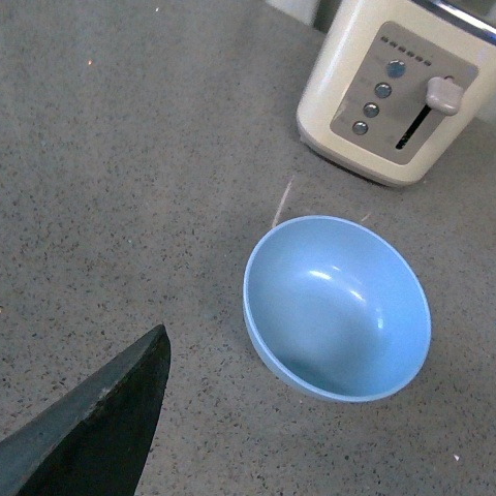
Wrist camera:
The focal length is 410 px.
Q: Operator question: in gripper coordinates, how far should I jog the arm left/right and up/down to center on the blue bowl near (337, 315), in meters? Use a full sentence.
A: In gripper coordinates, pointing the fingers straight at the blue bowl near (337, 315) calls for a shift of 0.02 meters to the right and 0.14 meters down.
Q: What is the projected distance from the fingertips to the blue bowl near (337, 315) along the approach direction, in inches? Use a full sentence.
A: Depth-wise, along the approach, the blue bowl near (337, 315) lies in front of the fingers by 7 inches.
